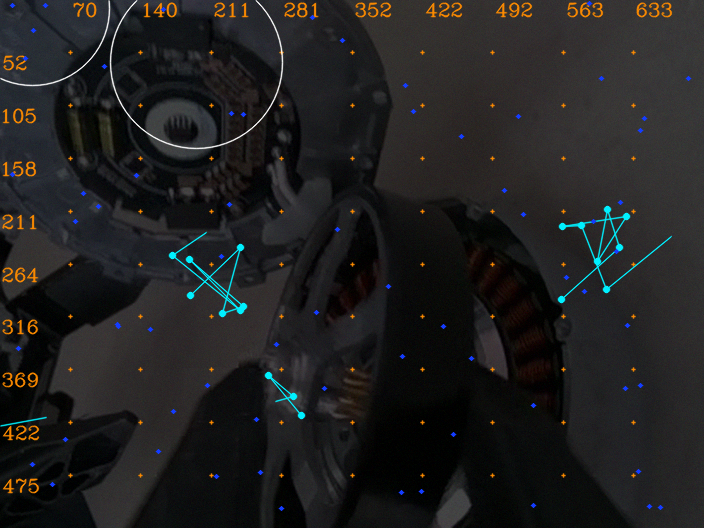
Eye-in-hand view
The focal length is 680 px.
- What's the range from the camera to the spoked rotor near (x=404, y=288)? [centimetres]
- Maybe 8.7 cm.
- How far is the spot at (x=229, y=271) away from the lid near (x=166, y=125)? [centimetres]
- Roughly 3.9 cm.
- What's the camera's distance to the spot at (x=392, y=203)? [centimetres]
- It's 10.1 cm away.
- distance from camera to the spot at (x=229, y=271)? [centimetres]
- About 16.1 cm.
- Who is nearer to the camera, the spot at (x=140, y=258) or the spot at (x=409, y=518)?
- Going with the spot at (x=409, y=518).
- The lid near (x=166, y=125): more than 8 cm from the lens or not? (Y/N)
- Y
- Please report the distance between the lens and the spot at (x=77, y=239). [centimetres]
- Roughly 15.1 cm from the viewpoint.
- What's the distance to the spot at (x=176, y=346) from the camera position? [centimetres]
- The depth is 28.0 cm.
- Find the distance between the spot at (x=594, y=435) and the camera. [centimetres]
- About 12.0 cm from the camera.
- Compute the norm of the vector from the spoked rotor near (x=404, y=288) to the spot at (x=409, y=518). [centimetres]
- Somewhere around 2.9 cm.
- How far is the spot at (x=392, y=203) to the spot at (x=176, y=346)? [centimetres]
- Close to 20.1 cm.
